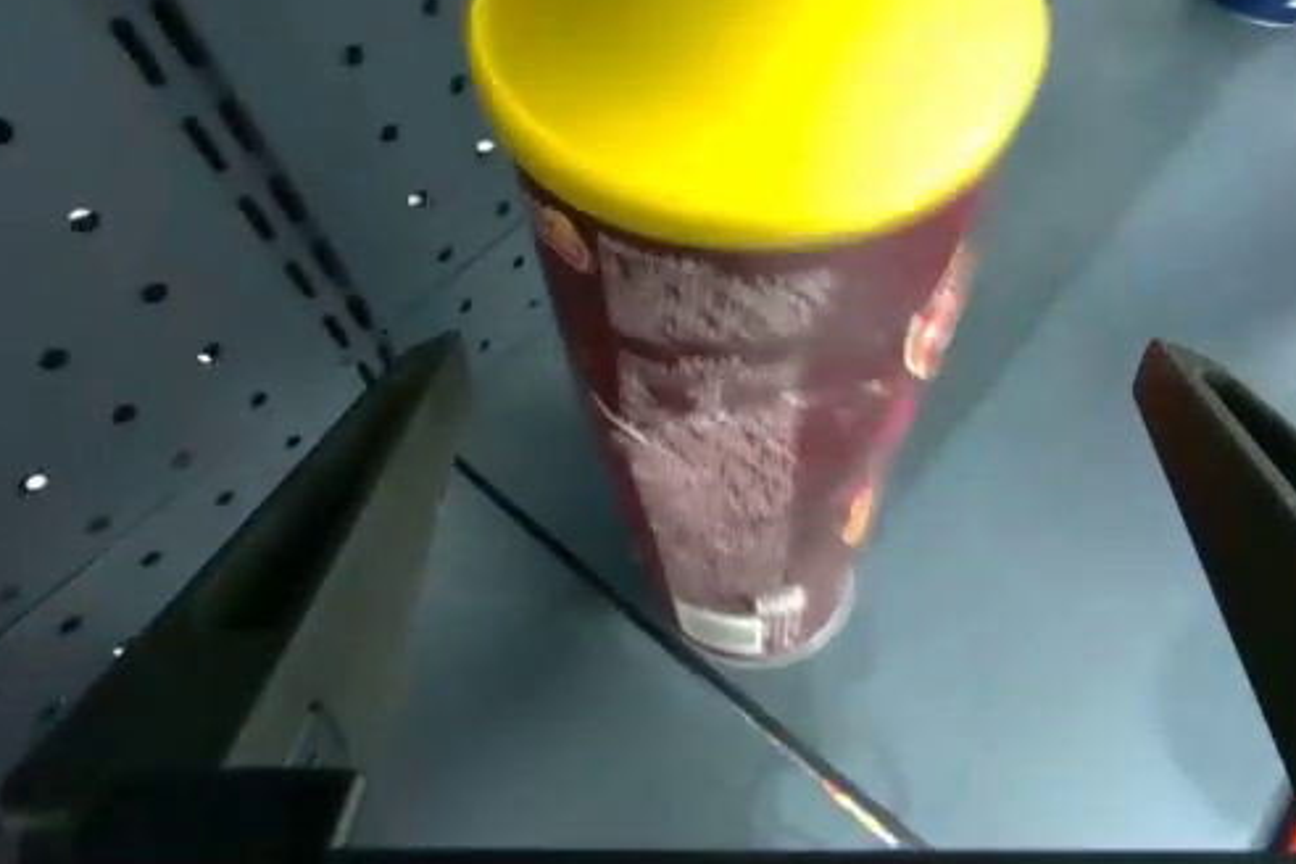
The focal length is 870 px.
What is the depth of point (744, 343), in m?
0.121
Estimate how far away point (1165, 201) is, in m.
0.376
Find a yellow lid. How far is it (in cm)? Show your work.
Pixel: (759, 75)
Opposite edges: (478, 82), (1036, 82)
Size in the image = 1036 - 478 = 558 px
True size ≈ 6.8 cm
Distance = focal length × true size / size in the image = 870 × 6.8 / 558 = 10.6 cm
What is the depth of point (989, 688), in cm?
26.6
